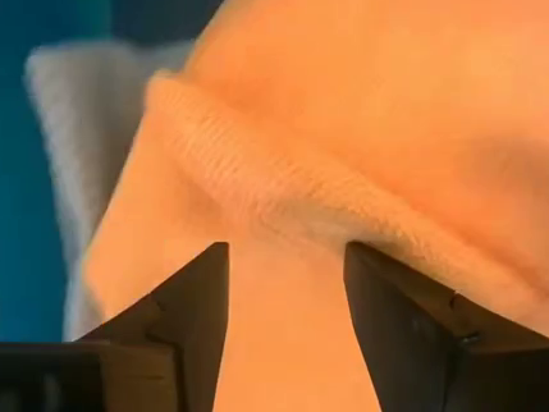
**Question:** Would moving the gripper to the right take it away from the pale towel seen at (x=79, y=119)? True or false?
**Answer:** True

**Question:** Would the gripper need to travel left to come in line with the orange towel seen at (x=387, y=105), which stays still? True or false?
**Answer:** False

